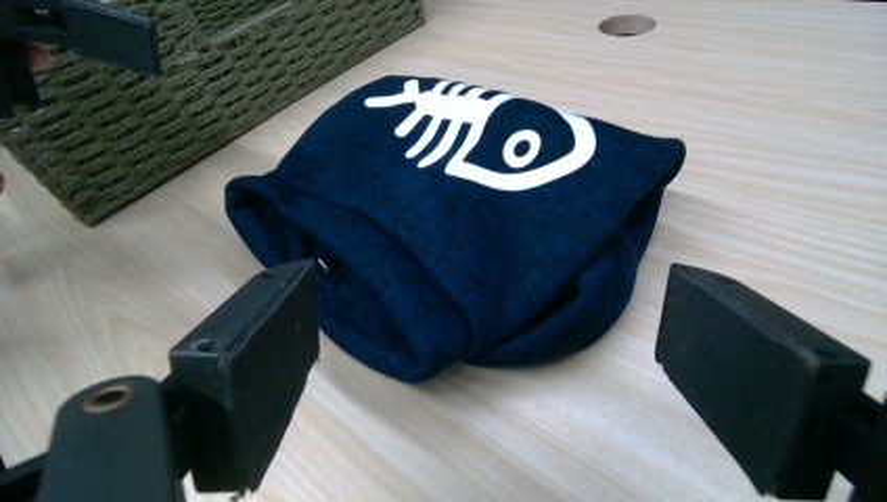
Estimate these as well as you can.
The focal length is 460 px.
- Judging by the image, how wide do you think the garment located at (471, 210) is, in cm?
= 20.1
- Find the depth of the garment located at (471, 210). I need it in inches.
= 8.3
